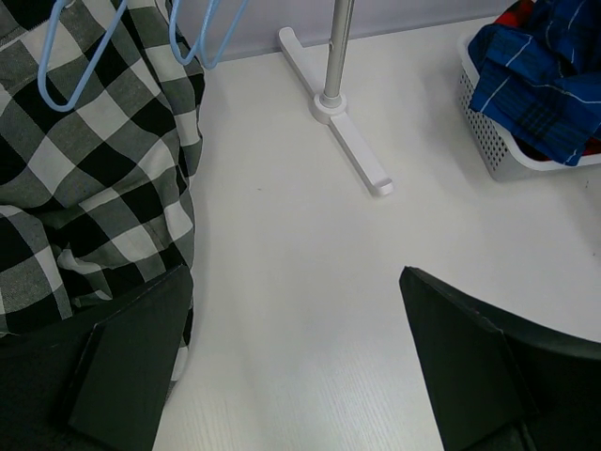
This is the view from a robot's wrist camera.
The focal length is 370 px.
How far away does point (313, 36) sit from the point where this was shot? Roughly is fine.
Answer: 70 cm.
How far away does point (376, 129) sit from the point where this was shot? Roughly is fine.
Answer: 62 cm.
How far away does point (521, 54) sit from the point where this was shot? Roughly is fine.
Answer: 47 cm.
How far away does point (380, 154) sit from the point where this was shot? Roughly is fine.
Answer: 60 cm.
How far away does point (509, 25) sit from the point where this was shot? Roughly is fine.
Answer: 54 cm.
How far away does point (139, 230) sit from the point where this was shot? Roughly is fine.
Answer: 42 cm.
